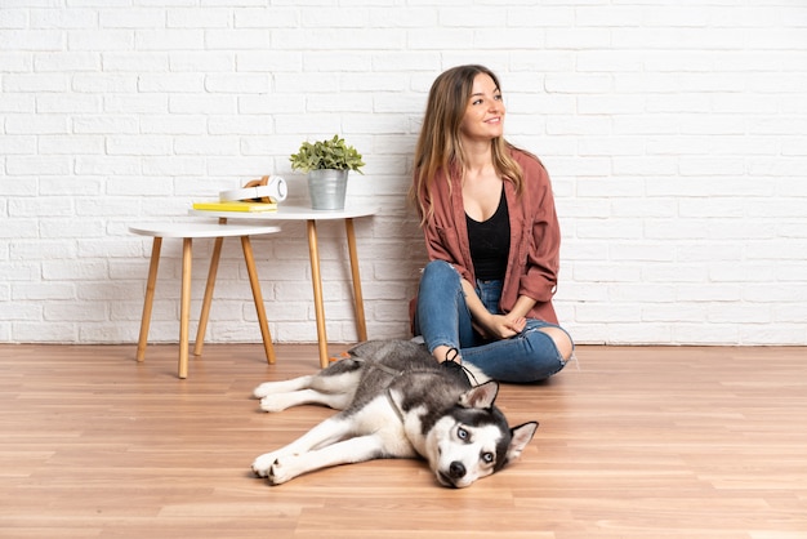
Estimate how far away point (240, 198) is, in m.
3.334
